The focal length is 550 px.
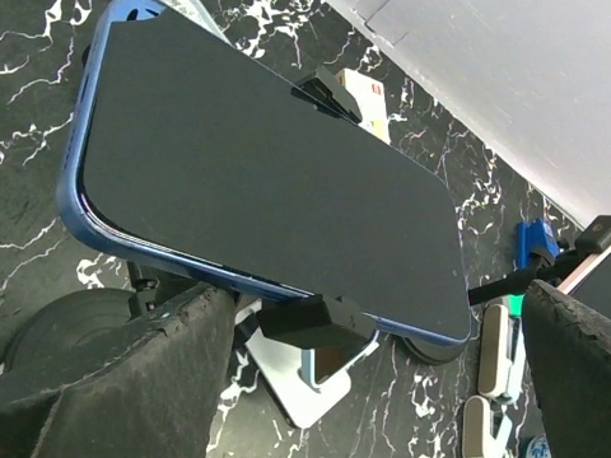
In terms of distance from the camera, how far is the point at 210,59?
0.507ft

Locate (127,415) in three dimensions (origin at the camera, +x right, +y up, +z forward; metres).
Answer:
(-0.028, -0.030, 0.092)

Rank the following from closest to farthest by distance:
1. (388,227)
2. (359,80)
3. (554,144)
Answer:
(388,227) → (359,80) → (554,144)

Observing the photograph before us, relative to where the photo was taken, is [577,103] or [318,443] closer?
[318,443]

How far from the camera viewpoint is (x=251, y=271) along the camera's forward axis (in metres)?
0.140

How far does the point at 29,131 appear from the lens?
1.411 ft

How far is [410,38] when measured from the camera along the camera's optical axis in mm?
674

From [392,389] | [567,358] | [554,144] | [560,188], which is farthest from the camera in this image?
[560,188]

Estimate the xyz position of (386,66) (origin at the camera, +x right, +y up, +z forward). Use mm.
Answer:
(102, 202, 676)

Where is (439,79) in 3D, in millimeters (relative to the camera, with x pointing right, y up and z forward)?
(177, 196, 705)

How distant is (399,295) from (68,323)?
0.949 feet

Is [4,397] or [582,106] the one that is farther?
[582,106]

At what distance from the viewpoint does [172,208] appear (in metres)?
0.131

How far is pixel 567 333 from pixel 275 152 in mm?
92

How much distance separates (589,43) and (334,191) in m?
0.568

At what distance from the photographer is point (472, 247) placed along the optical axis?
0.647 m

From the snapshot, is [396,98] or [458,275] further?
[396,98]

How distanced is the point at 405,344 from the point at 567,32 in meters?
0.399

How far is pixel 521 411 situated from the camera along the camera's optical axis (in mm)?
596

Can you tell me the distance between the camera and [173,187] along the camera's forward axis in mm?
133

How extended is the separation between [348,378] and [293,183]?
1.176 ft

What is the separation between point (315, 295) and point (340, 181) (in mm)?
44

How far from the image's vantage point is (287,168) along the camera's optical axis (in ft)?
0.526
